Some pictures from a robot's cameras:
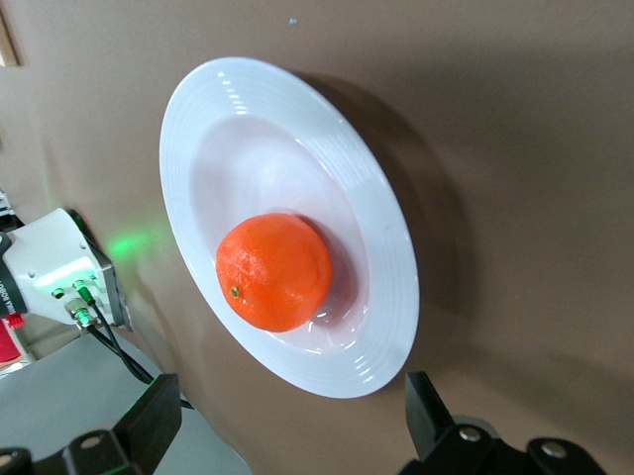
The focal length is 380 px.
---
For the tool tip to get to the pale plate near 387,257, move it 2 in right, 2 in up and 1 in forward.
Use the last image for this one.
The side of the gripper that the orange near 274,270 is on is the left.
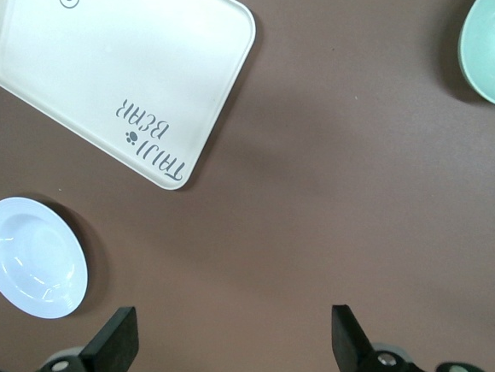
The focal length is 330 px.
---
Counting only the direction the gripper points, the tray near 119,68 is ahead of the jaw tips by 13 in.
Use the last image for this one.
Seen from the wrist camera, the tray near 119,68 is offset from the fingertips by 7 in left.
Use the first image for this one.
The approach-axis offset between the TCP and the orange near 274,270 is 2 in.
